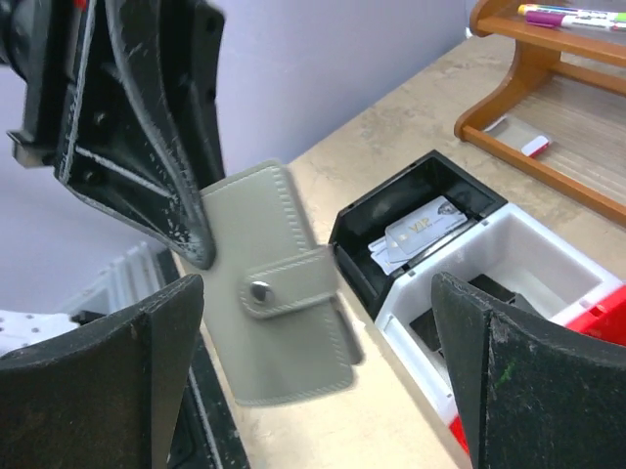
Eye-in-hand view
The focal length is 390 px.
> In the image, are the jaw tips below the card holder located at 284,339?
no
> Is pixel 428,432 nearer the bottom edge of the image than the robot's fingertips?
yes
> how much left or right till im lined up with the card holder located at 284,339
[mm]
left 15 mm
